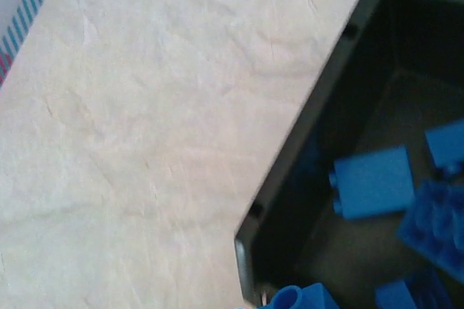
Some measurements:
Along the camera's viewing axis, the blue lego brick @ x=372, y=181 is 0.187 m out.
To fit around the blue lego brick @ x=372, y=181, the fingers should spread 0.038 m.
